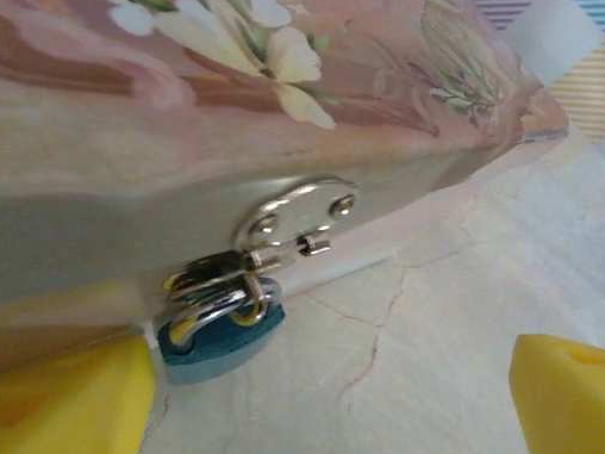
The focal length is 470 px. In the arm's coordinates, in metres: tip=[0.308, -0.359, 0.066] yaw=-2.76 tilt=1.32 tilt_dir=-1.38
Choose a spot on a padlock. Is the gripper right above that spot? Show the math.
Padlock: at (225, 341)
Going straight down, the gripper lands at: (230, 427)
Gap right in the image ≈ -0.021 m
Gap up in the image ≈ 0.001 m
Image right, in the arm's axes = (cos(yaw), sin(yaw)) = (cos(-2.76), sin(-2.76)) = (-0.928, -0.372)
Image up, in the arm's axes = (-sin(yaw), cos(yaw)) = (0.372, -0.928)
Move = gap right * image right + gap up * image up = -0.021 * (-0.928, -0.372) + 0.001 * (0.372, -0.928) = (0.020, 0.007) m
New position = tip + move = (0.308, -0.359) + (0.020, 0.007) = (0.328, -0.352) m
Length of the move = sqrt(0.020^2 + 0.007^2) = 0.021 m
Lined up (within 0.02 m)? 0.021 >= 0.02, so no
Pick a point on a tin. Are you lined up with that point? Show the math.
Tin: at (312, 53)
Going straight down, the gripper lands at: (230, 427)
Gap right in the image ≈ -0.032 m (as if seen from straight overhead; perspective puts the point's pixel right of the landing spot)
Gap up in the image ≈ 0.031 m
Image right, in the arm's axes = (cos(yaw), sin(yaw)) = (cos(-2.76), sin(-2.76)) = (-0.928, -0.372)
Image up, in the arm's axes = (-sin(yaw), cos(yaw)) = (0.372, -0.928)
Move = gap right * image right + gap up * image up = -0.032 * (-0.928, -0.372) + 0.031 * (0.372, -0.928) = (0.041, -0.017) m
New position = tip + move = (0.308, -0.359) + (0.041, -0.017) = (0.349, -0.376) m
Length of the move = sqrt(0.041^2 + (-0.017)^2) = 0.044 m
Lined up (within 0.02 m)? 0.044 >= 0.02, so no
